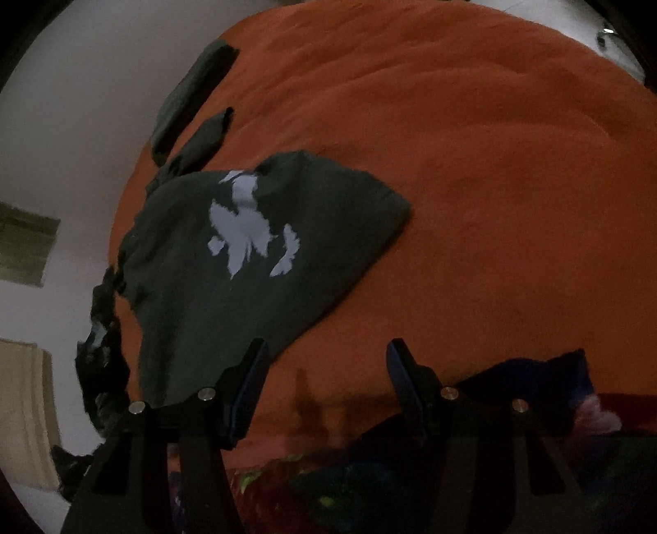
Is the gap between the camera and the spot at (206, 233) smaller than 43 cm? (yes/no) Yes
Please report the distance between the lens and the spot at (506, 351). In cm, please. 10.6 cm
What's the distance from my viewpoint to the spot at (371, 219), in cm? 15.5 cm
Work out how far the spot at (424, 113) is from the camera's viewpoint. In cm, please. 15.4 cm
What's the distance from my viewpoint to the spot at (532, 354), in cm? 9.6 cm
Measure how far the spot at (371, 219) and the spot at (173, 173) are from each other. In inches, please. 15.3 in
